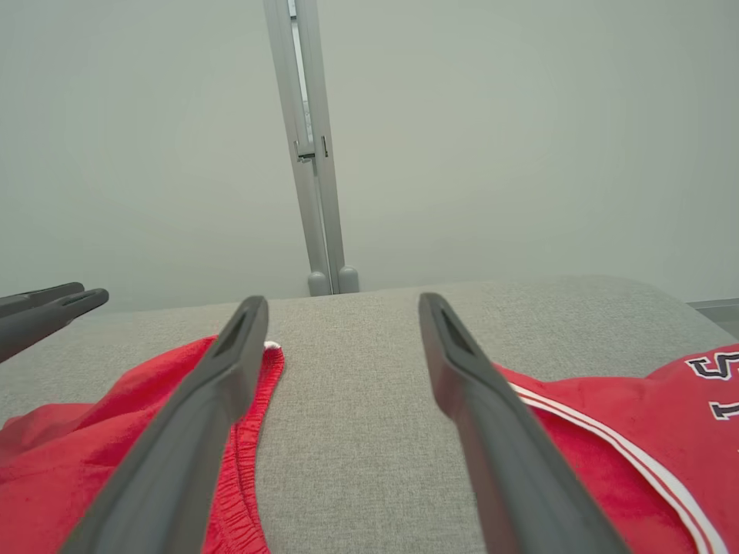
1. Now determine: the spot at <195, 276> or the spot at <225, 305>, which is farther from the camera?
spot at <195, 276>
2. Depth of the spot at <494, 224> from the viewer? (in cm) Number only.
76.8
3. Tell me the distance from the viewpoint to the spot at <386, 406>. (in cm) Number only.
30.7
